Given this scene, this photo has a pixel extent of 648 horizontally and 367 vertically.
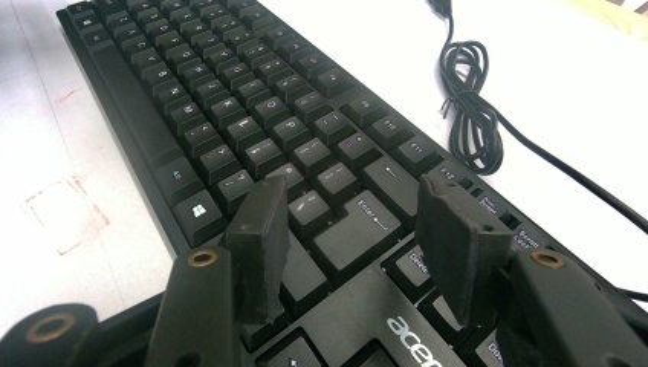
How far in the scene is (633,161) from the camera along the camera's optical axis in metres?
0.187

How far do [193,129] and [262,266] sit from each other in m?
0.123

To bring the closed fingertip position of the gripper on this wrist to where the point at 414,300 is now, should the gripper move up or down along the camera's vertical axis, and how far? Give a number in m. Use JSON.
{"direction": "down", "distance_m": 0.037}

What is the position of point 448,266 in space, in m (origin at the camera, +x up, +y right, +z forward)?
(-0.020, 0.030, 0.080)

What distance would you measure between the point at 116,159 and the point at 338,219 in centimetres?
12.9

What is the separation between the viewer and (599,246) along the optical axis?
0.155 m

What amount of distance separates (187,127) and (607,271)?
0.210 m

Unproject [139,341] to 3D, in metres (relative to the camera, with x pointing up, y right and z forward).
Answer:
(-0.029, -0.034, 0.060)

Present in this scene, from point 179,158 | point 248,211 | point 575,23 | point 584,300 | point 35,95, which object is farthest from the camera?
point 575,23

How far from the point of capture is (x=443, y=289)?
0.271ft

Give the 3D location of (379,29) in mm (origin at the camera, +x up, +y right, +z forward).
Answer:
(121, 45, 263)

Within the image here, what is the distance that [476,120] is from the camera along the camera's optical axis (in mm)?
184

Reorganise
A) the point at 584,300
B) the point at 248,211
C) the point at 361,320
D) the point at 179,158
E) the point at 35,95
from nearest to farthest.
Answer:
the point at 584,300 < the point at 248,211 < the point at 361,320 < the point at 179,158 < the point at 35,95

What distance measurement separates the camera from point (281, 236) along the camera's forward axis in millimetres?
89

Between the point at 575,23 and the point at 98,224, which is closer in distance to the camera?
the point at 98,224

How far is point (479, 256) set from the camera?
0.230 feet

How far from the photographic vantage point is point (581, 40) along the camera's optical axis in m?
0.260

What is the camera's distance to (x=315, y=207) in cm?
14.1

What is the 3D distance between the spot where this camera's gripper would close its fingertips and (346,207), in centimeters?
2.8

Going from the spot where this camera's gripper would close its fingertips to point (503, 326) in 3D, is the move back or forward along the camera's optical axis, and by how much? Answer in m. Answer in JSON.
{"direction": "back", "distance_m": 0.043}

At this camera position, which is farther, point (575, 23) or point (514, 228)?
point (575, 23)

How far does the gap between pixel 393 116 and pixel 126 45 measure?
17.7 centimetres

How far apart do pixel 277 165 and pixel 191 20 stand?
0.143 m

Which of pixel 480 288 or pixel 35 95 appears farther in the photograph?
pixel 35 95

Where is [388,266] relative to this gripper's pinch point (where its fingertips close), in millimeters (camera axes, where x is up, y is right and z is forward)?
(-26, 17, 16)

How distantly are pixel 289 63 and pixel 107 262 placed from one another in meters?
0.144

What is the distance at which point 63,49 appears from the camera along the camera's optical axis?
24.1cm
